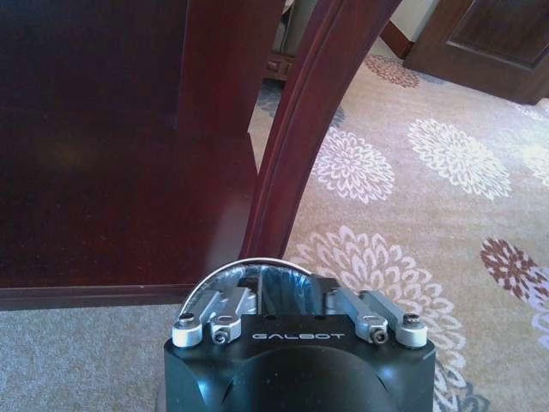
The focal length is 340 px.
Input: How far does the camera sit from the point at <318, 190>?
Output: The distance between the lens and the point at <318, 190> is 92 cm.
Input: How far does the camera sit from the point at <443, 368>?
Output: The distance between the lens and the point at <443, 368> is 68 cm.
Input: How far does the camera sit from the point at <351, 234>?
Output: The distance between the lens and the point at <351, 234> is 85 cm.
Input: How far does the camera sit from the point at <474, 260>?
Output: The distance between the lens and the point at <474, 260> is 92 cm.
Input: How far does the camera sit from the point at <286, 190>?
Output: The distance between the lens and the point at <286, 190> is 48 cm.
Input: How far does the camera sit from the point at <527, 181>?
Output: The distance between the lens and the point at <527, 181> is 130 cm.
